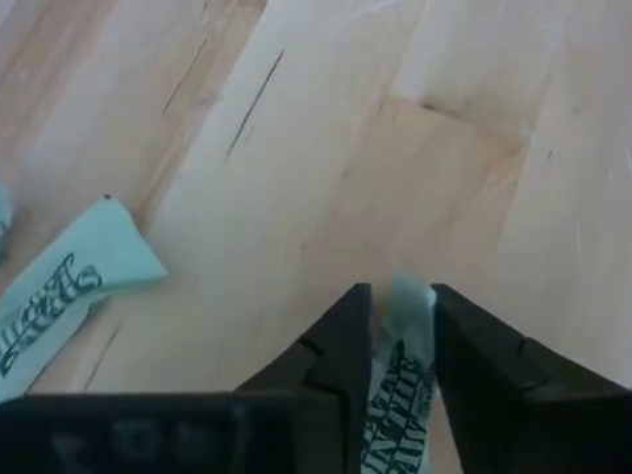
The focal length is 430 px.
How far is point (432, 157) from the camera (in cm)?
12.0
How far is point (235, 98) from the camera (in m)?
0.12
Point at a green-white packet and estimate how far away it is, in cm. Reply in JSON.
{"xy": [98, 262], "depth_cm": 10.5}
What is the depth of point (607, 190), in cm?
11.7
